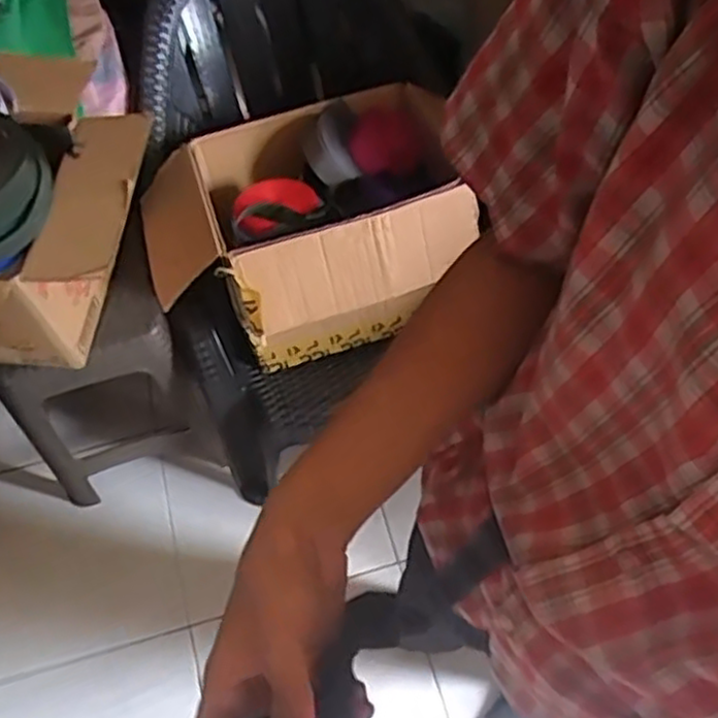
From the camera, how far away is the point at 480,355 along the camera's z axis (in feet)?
1.370

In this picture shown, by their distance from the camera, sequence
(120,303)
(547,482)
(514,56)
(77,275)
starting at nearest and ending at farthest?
(514,56) < (547,482) < (77,275) < (120,303)

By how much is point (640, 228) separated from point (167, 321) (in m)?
0.905

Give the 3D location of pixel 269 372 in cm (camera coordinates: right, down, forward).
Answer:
(-14.6, 2.3, 121.8)

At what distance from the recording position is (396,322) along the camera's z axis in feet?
4.036

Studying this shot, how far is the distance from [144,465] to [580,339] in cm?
123.4

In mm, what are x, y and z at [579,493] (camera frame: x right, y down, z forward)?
(112, 69, 379)

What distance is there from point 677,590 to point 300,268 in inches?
30.76

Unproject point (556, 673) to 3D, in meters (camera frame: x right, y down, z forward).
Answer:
(0.116, 0.185, 0.438)

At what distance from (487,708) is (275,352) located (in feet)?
2.334

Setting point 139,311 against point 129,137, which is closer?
point 129,137

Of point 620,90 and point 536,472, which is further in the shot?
point 536,472

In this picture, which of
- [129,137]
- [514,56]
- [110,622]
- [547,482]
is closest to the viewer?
[514,56]

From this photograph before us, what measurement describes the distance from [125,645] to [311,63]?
1102 millimetres

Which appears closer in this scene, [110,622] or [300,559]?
[300,559]

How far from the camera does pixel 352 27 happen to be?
4.398ft

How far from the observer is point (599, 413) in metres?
0.338

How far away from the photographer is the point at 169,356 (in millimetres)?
1160

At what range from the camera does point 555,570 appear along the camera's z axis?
0.365m

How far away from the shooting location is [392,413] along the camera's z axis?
41.1 cm

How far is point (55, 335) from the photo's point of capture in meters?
1.013

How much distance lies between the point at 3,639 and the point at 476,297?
125.5cm

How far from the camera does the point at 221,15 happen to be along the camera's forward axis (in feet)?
3.961
